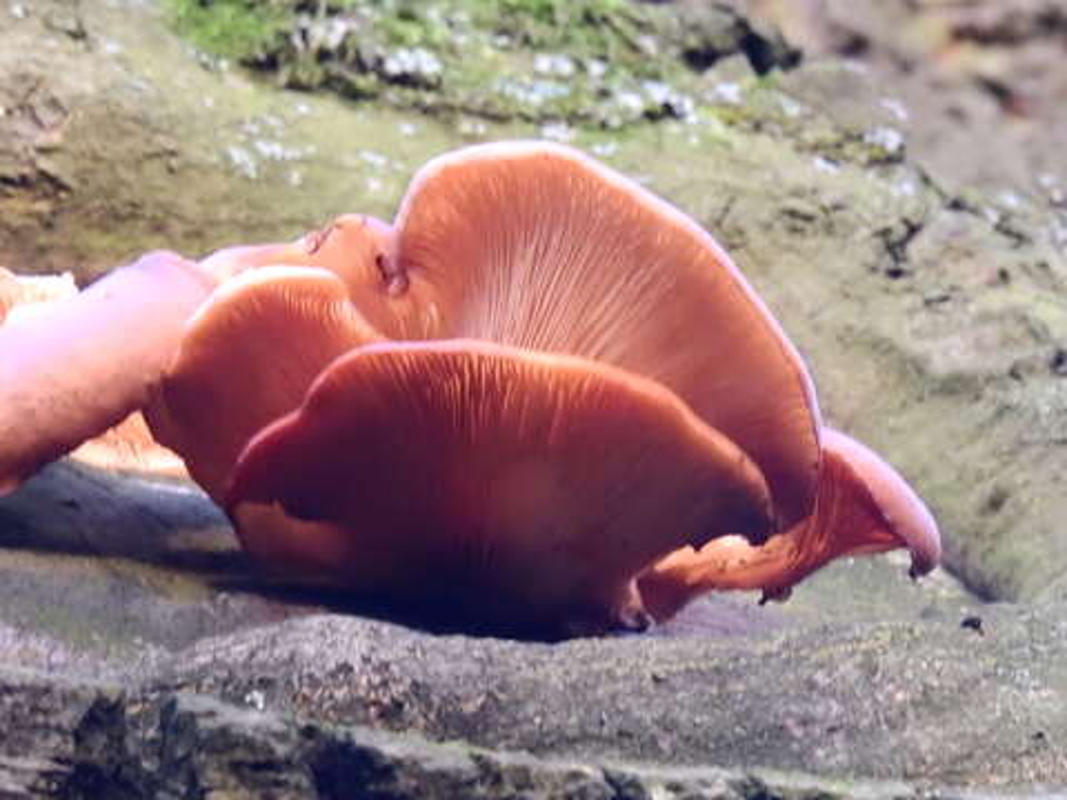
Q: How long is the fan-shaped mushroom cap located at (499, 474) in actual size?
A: 70mm.
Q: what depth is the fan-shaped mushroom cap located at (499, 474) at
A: 302mm.
